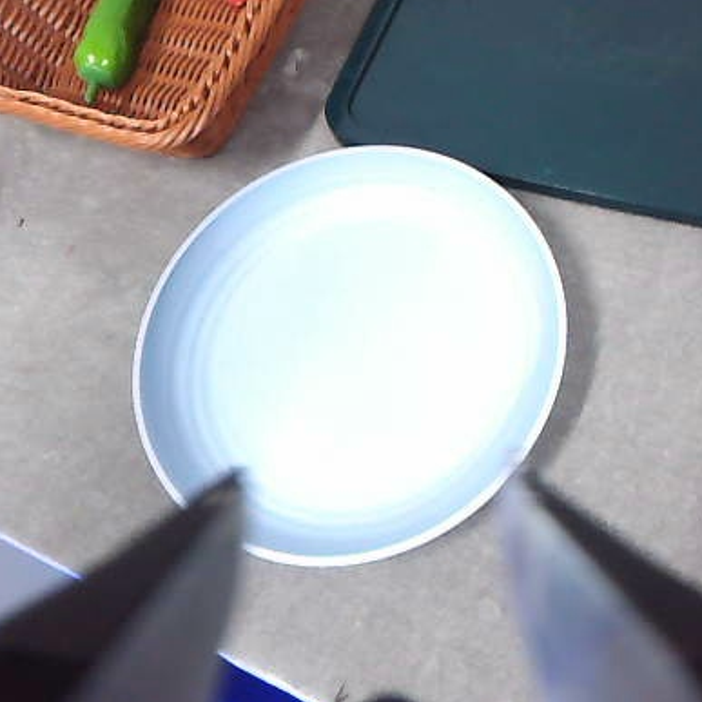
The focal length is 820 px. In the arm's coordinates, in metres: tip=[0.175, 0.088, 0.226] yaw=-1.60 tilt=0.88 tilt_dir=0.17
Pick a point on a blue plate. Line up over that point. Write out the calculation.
Blue plate: at (349, 347)
Spot straight below the gripper: (507, 670)
Error right in the picture ≈ -0.065 m
Error up in the picture ≈ 0.140 m
Picture right, in the arm's axes = (cos(yaw), sin(yaw)) = (cos(-1.60), sin(-1.60)) = (-0.029, -1.000)
Picture up, in the arm's axes = (-sin(yaw), cos(yaw)) = (1.000, -0.029)
Move = error right * picture right + error up * picture up = -0.065 * (-0.029, -1.000) + 0.140 * (1.000, -0.029) = (0.142, 0.061) m
Target = tip + move = (0.175, 0.088) + (0.142, 0.061) = (0.317, 0.149) m
Distance to move = sqrt(0.142^2 + 0.061^2) = 0.155 m
Lined up before moving (within 0.02 m)? 0.155 >= 0.02, so no
